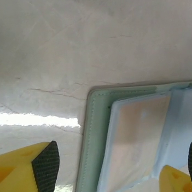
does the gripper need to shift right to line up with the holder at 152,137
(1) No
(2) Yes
2
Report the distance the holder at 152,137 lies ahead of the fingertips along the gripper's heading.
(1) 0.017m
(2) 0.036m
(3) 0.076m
3
